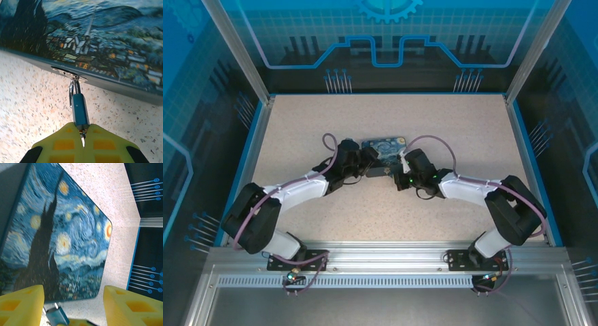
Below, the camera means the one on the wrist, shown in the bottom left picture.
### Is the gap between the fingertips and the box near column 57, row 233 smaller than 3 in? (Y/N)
Y

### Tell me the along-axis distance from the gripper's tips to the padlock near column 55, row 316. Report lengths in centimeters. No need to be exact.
4 cm

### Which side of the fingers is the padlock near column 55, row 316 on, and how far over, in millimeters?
23 mm to the left

